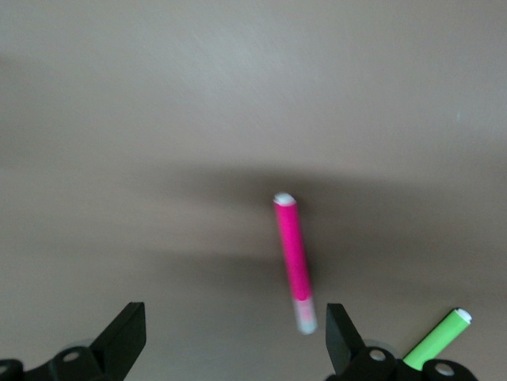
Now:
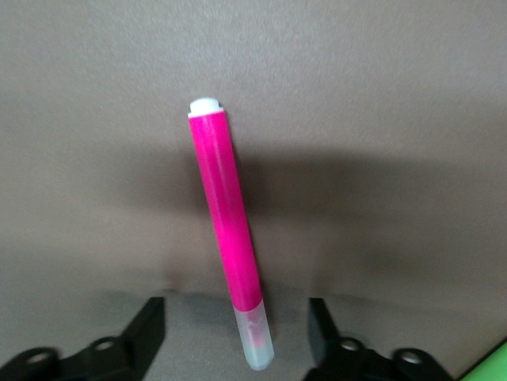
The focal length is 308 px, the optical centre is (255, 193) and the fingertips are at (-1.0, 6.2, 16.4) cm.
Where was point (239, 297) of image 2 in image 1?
[297, 293]
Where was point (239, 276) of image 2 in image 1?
[298, 284]
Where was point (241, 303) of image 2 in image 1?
[297, 296]
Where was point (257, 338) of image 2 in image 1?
[307, 316]
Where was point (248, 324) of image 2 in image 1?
[302, 308]
